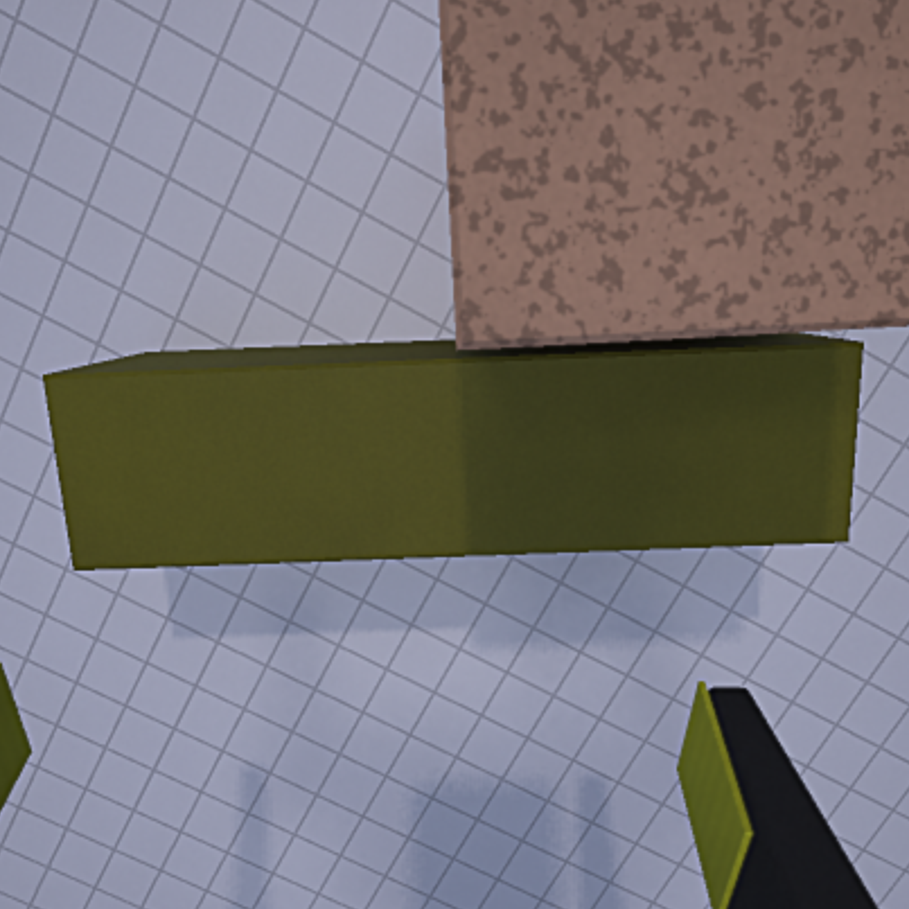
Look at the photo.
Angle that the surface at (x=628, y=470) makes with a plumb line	90 degrees
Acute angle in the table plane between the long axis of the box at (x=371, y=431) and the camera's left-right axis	2 degrees
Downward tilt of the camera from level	79 degrees
